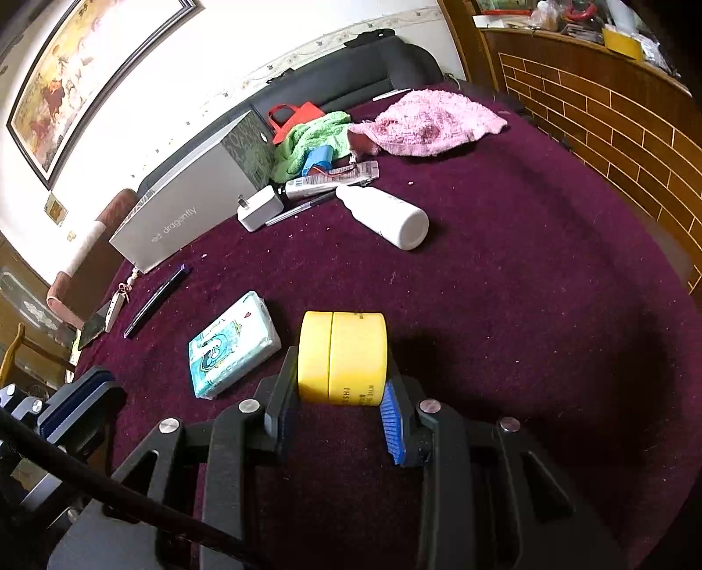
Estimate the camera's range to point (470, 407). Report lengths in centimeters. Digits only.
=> 10.6
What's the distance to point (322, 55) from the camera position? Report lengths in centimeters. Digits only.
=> 100.1
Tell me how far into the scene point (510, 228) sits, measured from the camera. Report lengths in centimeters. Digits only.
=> 14.9
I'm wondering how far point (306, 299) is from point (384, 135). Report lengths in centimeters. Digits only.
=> 16.8
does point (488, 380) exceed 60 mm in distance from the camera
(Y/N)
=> Y
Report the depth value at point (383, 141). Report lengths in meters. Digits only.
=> 0.224
